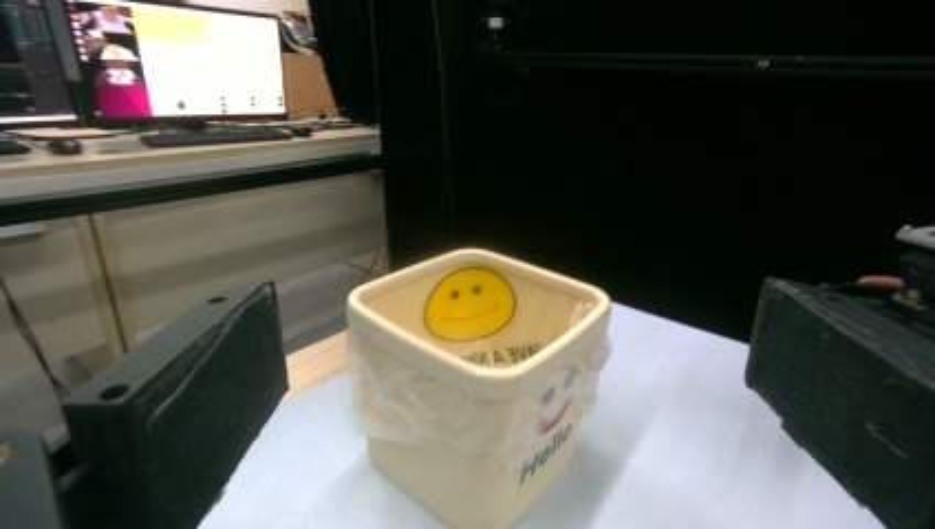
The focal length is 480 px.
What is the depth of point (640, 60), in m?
1.107
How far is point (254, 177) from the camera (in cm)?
109.7
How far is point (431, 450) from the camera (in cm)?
32.6
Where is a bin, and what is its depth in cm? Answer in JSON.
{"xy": [479, 344], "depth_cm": 45.0}
